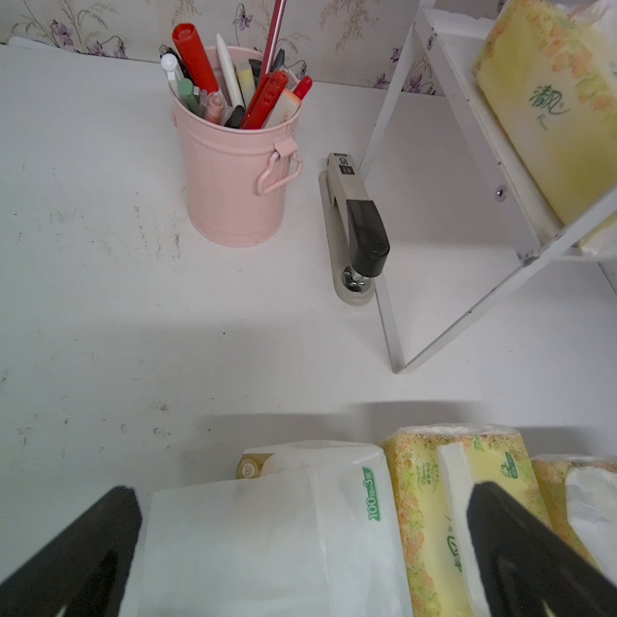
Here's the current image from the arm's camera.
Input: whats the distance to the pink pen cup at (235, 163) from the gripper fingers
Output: about 21.3 centimeters
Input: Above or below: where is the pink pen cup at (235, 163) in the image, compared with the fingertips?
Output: above
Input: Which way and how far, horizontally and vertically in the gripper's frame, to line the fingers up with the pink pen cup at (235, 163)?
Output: left 5.0 centimeters, up 6.0 centimeters
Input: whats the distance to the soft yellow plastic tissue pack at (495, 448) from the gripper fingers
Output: about 19.0 centimeters
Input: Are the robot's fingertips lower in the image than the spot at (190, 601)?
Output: no
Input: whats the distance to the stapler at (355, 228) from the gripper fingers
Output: about 22.3 centimeters
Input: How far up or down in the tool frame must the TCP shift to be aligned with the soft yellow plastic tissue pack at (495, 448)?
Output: down 9.7 centimeters
